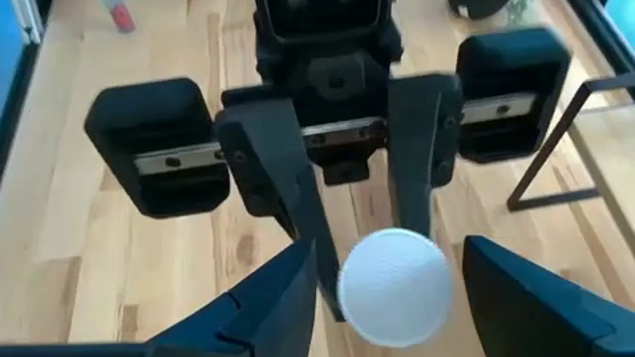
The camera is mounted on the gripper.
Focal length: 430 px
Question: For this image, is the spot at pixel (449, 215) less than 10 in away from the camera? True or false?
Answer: false

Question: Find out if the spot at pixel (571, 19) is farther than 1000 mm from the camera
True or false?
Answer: false

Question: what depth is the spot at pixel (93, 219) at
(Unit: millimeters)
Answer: 455 mm

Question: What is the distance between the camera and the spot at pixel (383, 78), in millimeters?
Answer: 189 mm

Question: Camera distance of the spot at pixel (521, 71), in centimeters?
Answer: 17.6 cm

